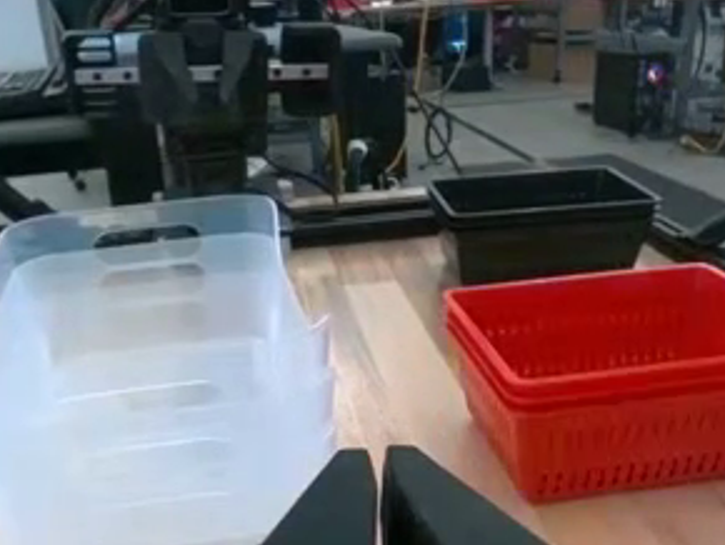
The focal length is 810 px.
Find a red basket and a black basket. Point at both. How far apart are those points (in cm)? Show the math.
Red basket: at (646, 376), depth ≈ 33.6 cm
Black basket: at (551, 223), depth ≈ 60.6 cm
Offset in the image plane ≈ 11.4 cm
Depth offset = 60.6 - 33.6 = 27.0 cm
Distance = √(offset in the image plane² + depth offset²) = √(11.4² + 27.0²) = 29.3 cm
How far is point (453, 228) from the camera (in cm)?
60.4
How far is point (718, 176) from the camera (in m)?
3.621
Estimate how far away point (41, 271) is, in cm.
39.4
